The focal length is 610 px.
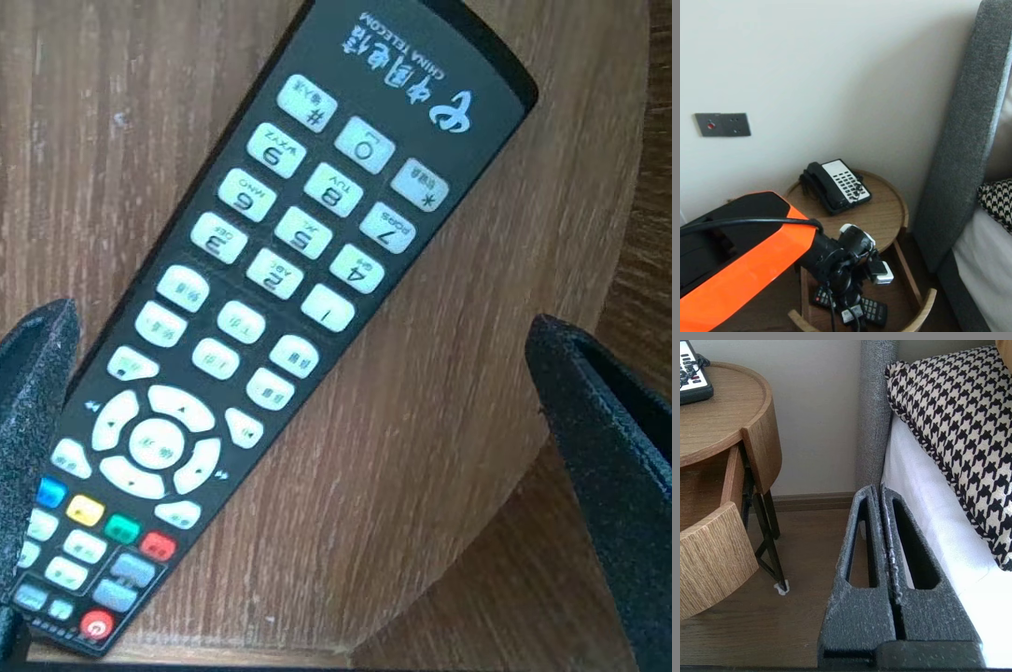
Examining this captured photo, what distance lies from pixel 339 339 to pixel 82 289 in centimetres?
6.5

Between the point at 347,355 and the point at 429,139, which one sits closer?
the point at 429,139

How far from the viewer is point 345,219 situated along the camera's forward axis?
12.5 centimetres

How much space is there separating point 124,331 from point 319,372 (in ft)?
0.147

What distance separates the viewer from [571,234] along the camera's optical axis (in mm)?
164

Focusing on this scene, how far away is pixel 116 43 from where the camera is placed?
0.128 meters

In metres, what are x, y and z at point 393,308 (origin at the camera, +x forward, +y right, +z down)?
(0.161, 0.014, -0.007)

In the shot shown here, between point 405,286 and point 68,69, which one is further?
point 405,286

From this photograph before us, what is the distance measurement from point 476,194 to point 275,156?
0.059m

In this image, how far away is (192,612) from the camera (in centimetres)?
18.1

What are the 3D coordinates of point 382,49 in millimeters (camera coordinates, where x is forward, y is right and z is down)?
(111, 8, -52)

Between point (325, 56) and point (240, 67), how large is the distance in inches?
1.26

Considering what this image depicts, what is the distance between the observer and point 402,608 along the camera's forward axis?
197 millimetres

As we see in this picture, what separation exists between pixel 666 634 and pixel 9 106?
153 millimetres

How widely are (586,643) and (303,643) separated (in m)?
0.088

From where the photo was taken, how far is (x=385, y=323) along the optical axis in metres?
0.161

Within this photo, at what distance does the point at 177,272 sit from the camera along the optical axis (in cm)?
12.5

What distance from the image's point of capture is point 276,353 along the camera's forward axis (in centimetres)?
13.5

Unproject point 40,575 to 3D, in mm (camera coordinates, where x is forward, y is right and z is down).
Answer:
(151, -79, 64)

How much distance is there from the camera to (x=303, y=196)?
0.400 feet

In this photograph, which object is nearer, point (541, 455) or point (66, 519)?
point (66, 519)
